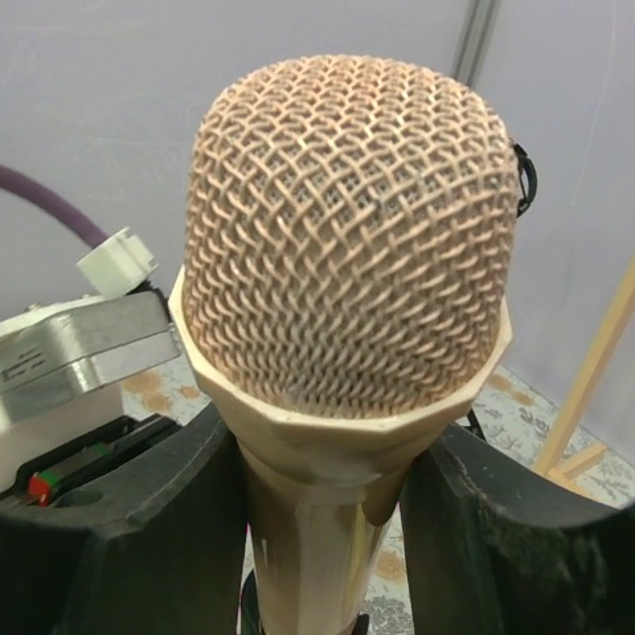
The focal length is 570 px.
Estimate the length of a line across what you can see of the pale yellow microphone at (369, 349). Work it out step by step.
Physical span: about 4.4 cm
Edge pixels: (178, 334), (497, 360)
Span in the image = sqrt((497 - 178)^2 + (360 - 334)^2) = 320 px
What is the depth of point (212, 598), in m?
0.088
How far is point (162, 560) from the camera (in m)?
0.065
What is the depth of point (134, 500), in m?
0.074
